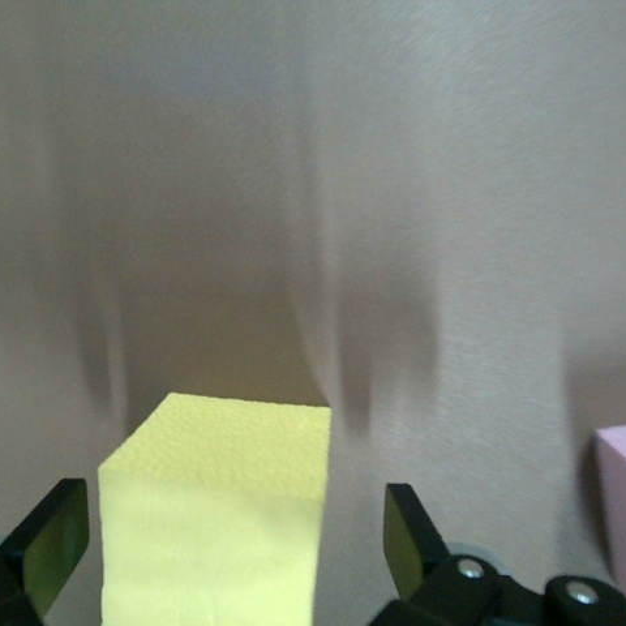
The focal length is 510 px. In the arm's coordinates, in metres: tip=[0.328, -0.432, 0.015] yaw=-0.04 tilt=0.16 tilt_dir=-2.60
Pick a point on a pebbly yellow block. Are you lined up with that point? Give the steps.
Pebbly yellow block: pixel (214, 492)
Spot straight below the gripper: (237, 509)
Gap right in the picture ≈ 0.002 m
Gap up in the picture ≈ 0.026 m
Picture right, in the arm's axes = (cos(yaw), sin(yaw)) = (cos(-0.04), sin(-0.04)) = (0.999, -0.040)
Picture up, in the arm's axes = (-sin(yaw), cos(yaw)) = (0.040, 0.999)
Move = gap right × picture right + gap up × picture up = 0.002 × (0.999, -0.040) + 0.026 × (0.040, 0.999) = (0.003, 0.026) m
Target = tip + move = (0.328, -0.432) + (0.003, 0.026) = (0.331, -0.406) m
Distance to move = √(0.003² + 0.026²) = 0.026 m
Lined up (within 0.02 m)? 0.026 ≥ 0.02, so no
